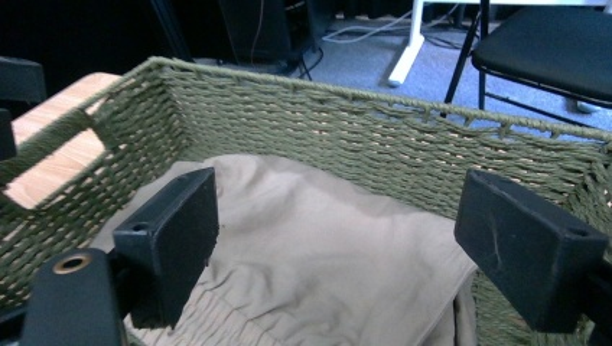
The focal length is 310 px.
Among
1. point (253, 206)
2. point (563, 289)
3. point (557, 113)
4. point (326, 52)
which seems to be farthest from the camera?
point (326, 52)

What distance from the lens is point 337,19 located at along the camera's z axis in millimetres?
2072

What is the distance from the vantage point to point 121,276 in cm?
6.1

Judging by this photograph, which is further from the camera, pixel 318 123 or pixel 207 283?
pixel 318 123

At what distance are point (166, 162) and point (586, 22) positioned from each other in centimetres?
106.6

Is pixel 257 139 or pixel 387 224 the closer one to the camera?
pixel 387 224

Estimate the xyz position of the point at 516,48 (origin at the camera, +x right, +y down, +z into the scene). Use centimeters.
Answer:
(52.5, -31.1, 77.6)

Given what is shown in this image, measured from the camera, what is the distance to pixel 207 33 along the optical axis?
1466 millimetres

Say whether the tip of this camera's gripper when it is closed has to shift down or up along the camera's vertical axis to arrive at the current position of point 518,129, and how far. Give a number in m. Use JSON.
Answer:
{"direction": "up", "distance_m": 0.034}

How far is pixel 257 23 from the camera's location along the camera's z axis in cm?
141.4

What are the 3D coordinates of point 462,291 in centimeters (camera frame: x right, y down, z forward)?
(10.7, 8.1, 21.2)

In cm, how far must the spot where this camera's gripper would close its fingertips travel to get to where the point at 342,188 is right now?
17.9

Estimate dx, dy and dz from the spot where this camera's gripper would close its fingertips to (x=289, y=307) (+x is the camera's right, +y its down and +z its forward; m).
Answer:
(-0.020, 0.084, 0.098)

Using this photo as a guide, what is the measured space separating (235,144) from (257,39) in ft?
4.127

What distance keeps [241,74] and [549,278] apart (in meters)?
0.258

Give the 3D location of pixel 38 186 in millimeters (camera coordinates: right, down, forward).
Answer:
(-332, 17, 386)

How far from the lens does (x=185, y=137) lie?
1.238 feet

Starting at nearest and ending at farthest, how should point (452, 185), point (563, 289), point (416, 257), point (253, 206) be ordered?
point (563, 289)
point (416, 257)
point (452, 185)
point (253, 206)

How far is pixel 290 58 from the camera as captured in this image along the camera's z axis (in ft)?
5.353

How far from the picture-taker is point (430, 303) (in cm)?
18.7

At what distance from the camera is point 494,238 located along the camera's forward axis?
77 mm

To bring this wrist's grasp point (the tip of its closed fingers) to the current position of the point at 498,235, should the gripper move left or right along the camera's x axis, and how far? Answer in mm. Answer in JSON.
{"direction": "right", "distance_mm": 38}

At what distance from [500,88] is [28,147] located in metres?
1.536

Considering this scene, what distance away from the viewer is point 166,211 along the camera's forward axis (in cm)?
6.7

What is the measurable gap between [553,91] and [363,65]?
3.402 ft

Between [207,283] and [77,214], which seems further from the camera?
[77,214]
